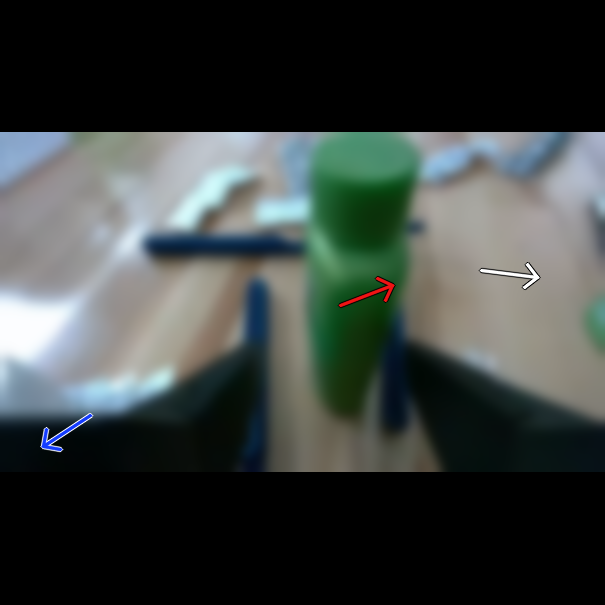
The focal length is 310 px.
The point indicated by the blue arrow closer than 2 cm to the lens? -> Nope
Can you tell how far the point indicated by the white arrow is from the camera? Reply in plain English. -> Roughly 16.8 cm from the viewpoint.
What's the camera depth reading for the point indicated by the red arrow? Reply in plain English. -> It's roughly 6.4 cm from the lens.
